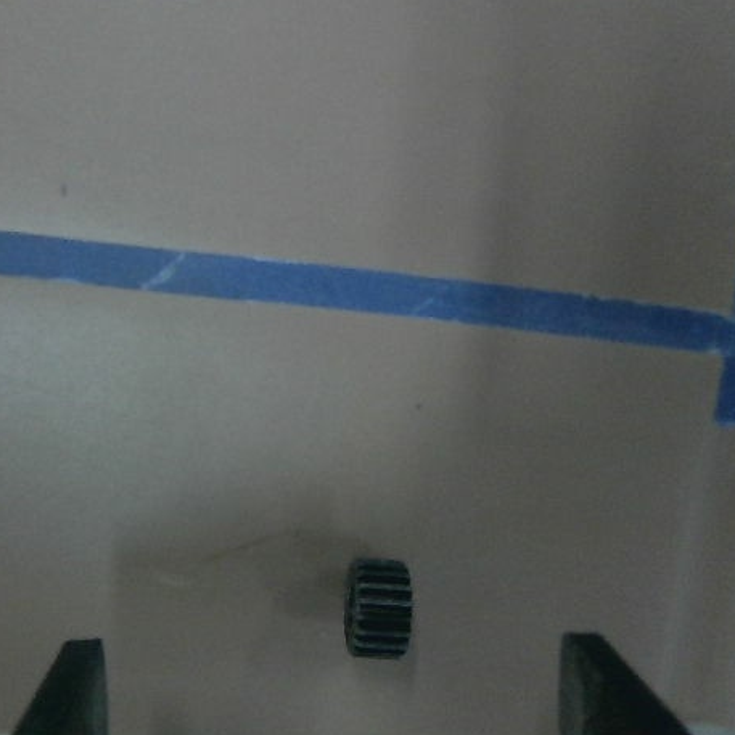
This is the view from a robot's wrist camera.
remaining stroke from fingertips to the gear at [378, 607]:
9mm
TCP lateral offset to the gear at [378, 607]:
right: 12mm
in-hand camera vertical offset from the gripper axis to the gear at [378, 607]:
up: 6mm
